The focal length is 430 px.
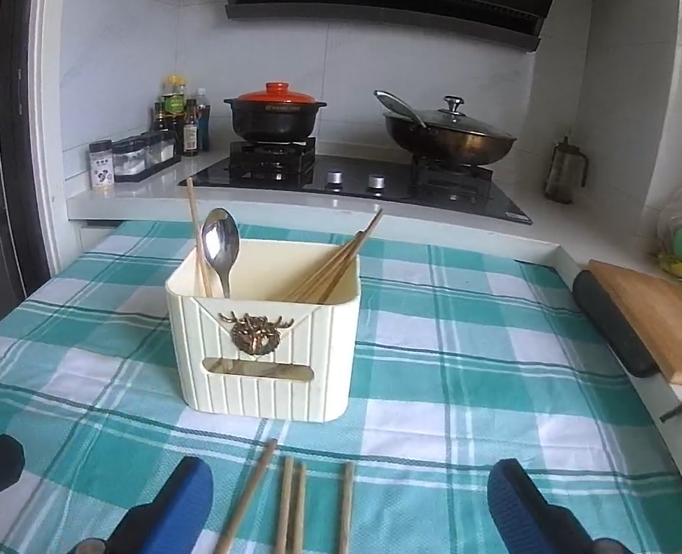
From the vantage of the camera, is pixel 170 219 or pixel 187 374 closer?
pixel 187 374

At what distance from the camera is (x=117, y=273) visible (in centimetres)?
62.2

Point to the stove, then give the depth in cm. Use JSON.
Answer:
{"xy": [356, 182], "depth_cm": 96.7}

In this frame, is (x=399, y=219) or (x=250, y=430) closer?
(x=250, y=430)

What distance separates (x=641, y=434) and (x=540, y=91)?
1108 mm

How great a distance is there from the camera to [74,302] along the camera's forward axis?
54.0 centimetres

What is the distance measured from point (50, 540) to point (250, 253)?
33.2 cm

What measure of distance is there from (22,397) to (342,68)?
3.866 feet

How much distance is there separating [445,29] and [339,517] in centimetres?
119.8

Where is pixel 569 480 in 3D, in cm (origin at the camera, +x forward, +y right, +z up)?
(32.6, 21.5, -18.2)

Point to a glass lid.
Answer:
(465, 119)

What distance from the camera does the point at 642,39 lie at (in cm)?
74.1

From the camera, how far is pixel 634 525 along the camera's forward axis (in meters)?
0.272

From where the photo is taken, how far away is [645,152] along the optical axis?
77.1 centimetres

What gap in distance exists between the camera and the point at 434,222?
0.768 m

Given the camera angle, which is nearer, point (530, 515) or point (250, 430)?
point (530, 515)

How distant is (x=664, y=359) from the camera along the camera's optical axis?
15.20 inches

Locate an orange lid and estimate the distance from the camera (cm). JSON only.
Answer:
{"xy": [275, 94], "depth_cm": 96.6}

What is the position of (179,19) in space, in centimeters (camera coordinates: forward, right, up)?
(114.6, -51.4, 85.5)

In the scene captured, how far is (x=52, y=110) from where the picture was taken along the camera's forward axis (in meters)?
0.698
